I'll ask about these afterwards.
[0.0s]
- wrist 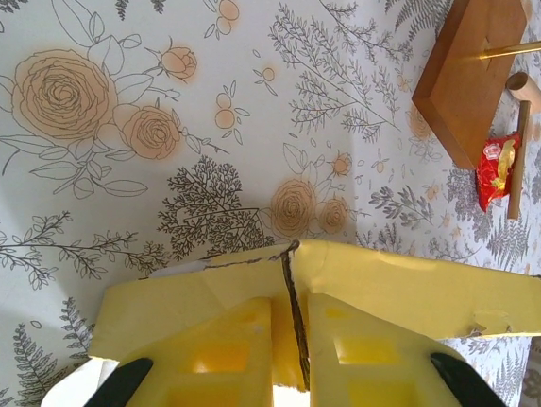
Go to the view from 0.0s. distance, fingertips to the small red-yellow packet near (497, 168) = 40.0 centimetres
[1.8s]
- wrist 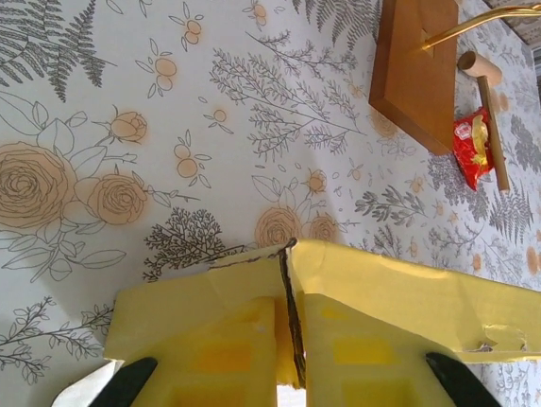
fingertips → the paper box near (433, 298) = 6.0 centimetres
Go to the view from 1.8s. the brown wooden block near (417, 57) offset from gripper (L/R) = 13.5 centimetres to the right
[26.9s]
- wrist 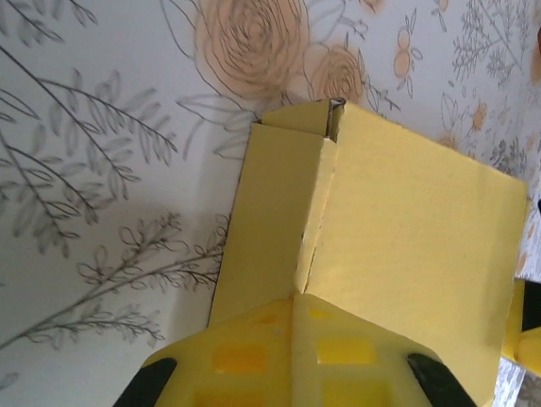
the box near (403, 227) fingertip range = 5.3 centimetres
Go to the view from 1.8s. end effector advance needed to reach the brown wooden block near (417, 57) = 32.5 centimetres
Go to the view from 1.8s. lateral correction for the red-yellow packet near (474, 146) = right
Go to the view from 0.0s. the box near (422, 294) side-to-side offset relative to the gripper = 4.5 centimetres to the right
